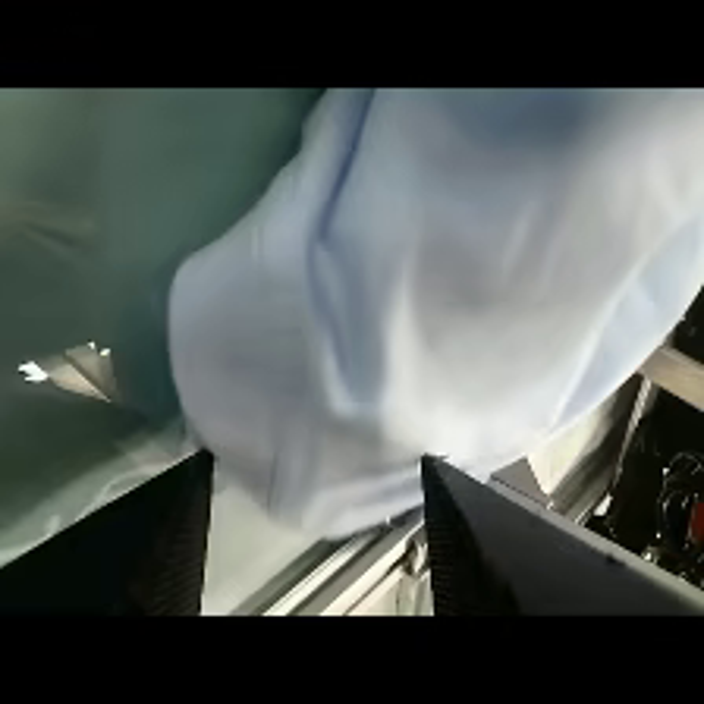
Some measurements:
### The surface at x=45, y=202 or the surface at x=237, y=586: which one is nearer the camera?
The surface at x=45, y=202

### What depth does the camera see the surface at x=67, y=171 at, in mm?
About 126 mm

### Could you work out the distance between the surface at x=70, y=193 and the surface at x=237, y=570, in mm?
About 127 mm

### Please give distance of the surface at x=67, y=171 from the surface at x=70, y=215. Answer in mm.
About 7 mm

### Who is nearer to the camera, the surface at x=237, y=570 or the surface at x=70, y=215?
The surface at x=70, y=215

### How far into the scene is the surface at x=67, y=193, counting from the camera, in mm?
About 127 mm

